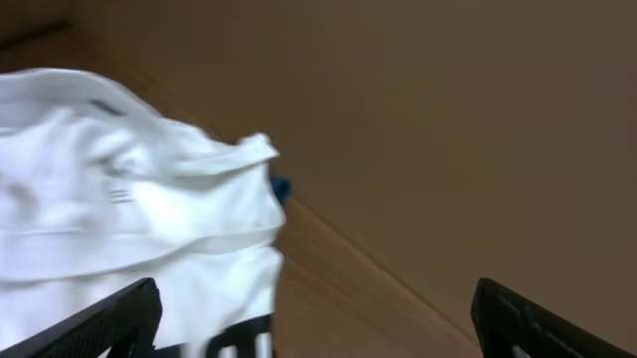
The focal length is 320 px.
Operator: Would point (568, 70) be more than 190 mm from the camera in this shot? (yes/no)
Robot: Yes.
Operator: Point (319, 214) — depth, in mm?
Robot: I'd estimate 481 mm.
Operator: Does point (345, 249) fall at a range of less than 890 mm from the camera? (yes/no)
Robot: Yes.
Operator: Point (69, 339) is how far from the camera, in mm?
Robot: The camera is 62 mm from point (69, 339).
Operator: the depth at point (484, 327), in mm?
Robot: It's about 89 mm away.
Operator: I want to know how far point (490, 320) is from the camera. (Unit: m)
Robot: 0.086 m from the camera.
